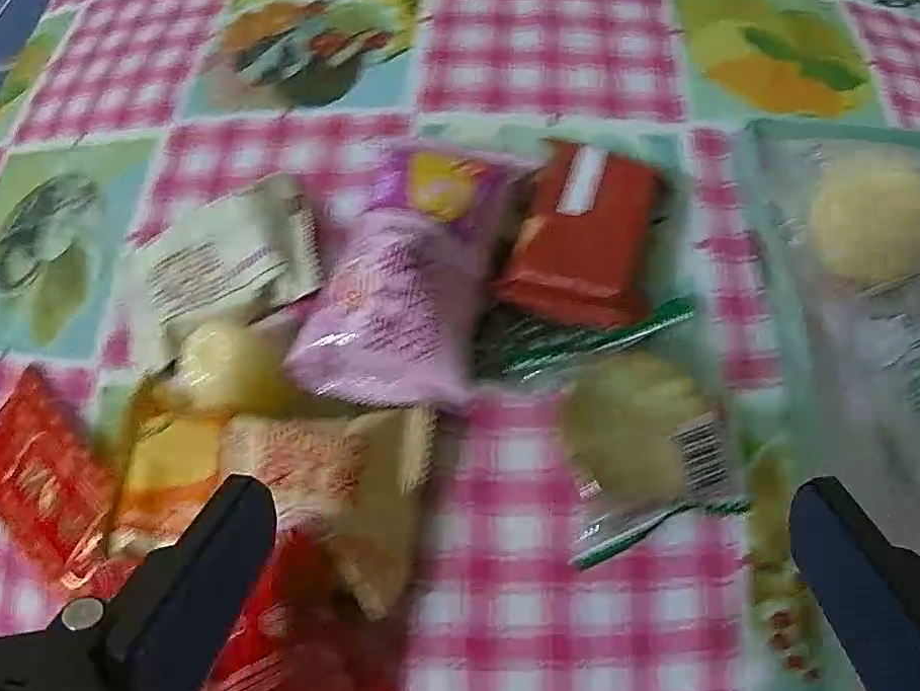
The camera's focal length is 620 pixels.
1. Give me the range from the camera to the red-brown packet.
0.213 m
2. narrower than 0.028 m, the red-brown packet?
no
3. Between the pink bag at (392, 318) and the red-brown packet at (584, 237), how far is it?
0.072 m
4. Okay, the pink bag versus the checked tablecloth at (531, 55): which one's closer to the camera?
the pink bag
